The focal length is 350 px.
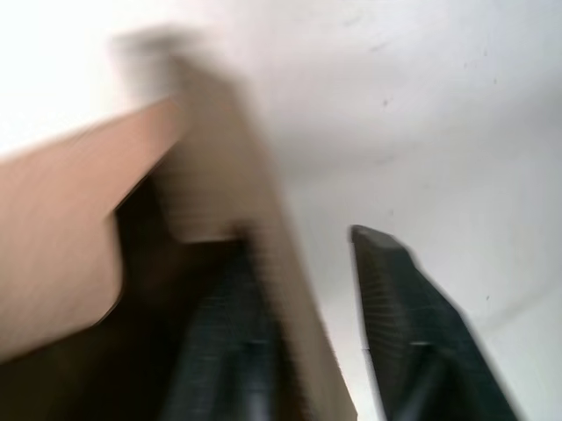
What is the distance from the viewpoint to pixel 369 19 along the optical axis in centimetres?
16.4

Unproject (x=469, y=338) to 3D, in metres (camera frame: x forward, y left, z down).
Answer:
(0.061, -0.033, 0.023)

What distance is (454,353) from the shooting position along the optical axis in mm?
58

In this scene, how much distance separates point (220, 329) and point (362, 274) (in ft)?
0.121

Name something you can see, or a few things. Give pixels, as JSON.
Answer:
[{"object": "box wall", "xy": [293, 351]}]

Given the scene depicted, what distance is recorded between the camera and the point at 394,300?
0.066m

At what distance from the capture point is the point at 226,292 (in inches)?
2.64

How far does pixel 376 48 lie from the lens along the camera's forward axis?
0.165 meters

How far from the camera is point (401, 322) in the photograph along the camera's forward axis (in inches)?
2.49

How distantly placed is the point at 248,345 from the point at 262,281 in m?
0.013

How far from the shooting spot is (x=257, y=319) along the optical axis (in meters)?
0.065

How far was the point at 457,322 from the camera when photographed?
0.064m

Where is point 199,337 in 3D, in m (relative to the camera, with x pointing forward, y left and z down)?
(0.060, 0.014, 0.022)
